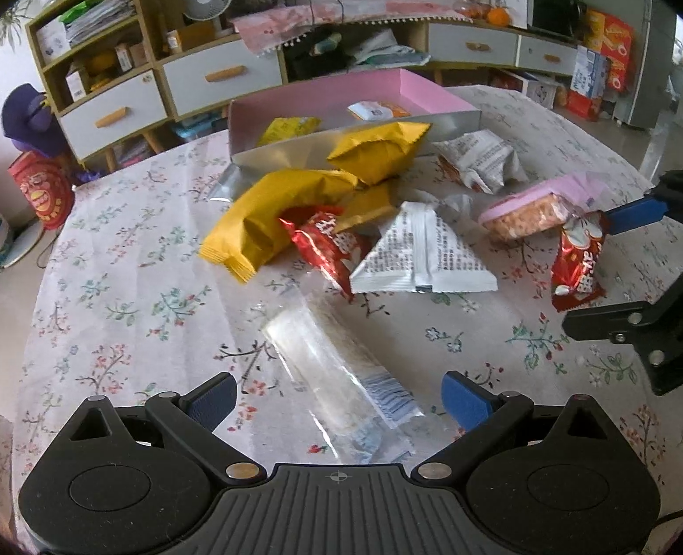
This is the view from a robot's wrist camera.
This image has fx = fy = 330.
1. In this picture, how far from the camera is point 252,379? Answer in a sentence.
The depth is 17.4 centimetres.
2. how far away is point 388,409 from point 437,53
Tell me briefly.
Roughly 129.8 centimetres in a straight line.
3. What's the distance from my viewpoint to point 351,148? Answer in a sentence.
The depth is 19.8 centimetres.
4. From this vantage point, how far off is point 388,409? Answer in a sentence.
It's roughly 13.7 centimetres from the lens.
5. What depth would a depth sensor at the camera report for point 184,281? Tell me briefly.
Around 23.0 centimetres.
